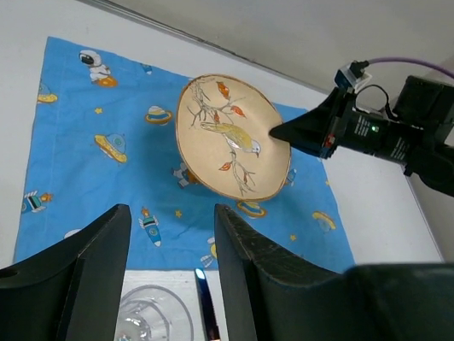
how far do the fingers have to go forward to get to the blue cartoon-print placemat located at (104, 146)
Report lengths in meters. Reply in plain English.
Only counting the approach direction, the blue cartoon-print placemat located at (104, 146) is forward of the fingertip plane by 0.244m.
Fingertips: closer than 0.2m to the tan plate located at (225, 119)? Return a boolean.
false
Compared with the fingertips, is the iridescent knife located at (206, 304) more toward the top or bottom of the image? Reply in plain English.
The iridescent knife located at (206, 304) is closer to the bottom edge than the fingertips.
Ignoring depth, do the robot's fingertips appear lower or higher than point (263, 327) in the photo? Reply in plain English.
The robot's fingertips are higher in the photo.
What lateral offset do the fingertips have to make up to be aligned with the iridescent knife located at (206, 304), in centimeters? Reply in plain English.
Measured left/right from the fingertips, the iridescent knife located at (206, 304) sits 3.7cm to the right.
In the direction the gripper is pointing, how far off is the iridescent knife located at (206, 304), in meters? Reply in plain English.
Only counting the approach direction, the iridescent knife located at (206, 304) is forward of the fingertip plane by 0.058m.
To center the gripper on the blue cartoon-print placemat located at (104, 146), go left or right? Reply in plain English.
Compared with the jaws, the blue cartoon-print placemat located at (104, 146) is off to the left.
